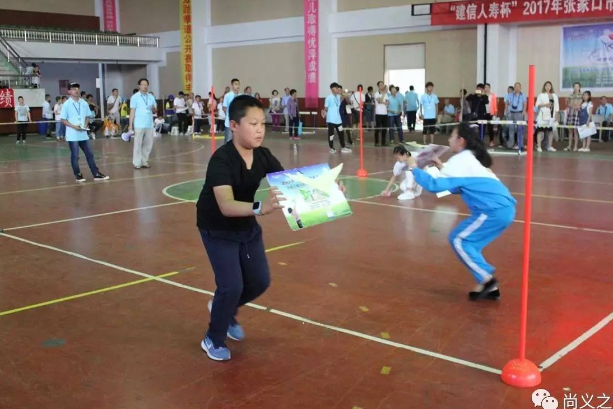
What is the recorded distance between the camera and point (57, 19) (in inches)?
1519

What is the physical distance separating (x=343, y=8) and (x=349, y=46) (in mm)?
1648

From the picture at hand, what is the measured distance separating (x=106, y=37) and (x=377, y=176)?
24803 millimetres

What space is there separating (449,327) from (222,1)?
31343mm

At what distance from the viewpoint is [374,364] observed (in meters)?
4.65

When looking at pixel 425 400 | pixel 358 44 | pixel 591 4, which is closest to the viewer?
pixel 425 400

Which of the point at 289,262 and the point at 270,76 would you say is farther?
the point at 270,76

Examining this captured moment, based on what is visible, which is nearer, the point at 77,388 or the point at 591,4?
the point at 77,388

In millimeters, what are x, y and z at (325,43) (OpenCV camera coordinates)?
(834, -7135, 29697)

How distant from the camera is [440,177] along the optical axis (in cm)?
572

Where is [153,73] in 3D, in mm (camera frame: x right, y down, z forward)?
(-8663, -7382, 37967)

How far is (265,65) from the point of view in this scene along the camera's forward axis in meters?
32.9

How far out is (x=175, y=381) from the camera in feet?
14.6

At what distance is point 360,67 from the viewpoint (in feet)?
95.6

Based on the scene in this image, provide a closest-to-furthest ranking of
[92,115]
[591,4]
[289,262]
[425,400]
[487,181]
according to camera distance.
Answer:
[425,400]
[487,181]
[289,262]
[92,115]
[591,4]

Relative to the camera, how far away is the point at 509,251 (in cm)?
767

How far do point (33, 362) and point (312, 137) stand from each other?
22.3 metres

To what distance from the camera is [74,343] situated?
5141 mm

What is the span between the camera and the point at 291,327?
17.8ft

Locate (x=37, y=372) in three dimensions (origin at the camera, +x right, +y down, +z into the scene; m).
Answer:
(-1.84, 1.15, 4.61)

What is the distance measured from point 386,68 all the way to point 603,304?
23.4 m

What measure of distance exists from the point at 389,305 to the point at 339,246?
7.27ft

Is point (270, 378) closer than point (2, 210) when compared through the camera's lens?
Yes
